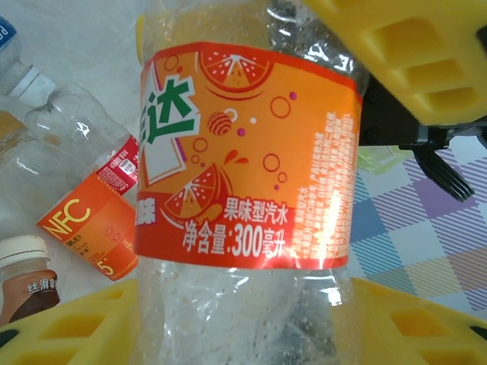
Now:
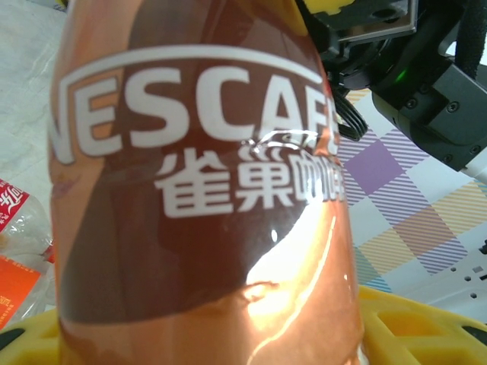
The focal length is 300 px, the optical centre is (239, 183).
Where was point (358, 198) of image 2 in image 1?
[418, 219]
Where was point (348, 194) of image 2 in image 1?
[410, 213]
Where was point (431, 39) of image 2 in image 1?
out of view
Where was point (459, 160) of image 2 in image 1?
out of view
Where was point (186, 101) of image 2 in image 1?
out of view
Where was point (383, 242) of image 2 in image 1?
[432, 268]
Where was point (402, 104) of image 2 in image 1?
out of view
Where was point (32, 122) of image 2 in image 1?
hidden
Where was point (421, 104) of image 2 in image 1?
out of view
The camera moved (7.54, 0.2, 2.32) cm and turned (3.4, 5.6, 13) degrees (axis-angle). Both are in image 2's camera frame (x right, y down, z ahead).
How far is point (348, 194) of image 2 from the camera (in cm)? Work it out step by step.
Match in image 1: (410, 213)
Lens distortion: small
With the camera's turn undone = (410, 213) rotated by (-3.4, -5.6, -13) degrees = (378, 195)
Shift in x = 378 - 348 = 30 px
Pixels from centre = 378 - 239 = 139 px
Depth = (focal length · move right - pixels from centre · move ahead) / shift = (300 · 7.54 - 139 · 2.32) / 30 = (2262 - 322.48) / 30 = 1939.52 / 30 = 64.7 cm
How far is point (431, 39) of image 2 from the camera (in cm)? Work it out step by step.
Match in image 1: out of view, so can't triangulate
Depth by eye ≈ 16.9 cm
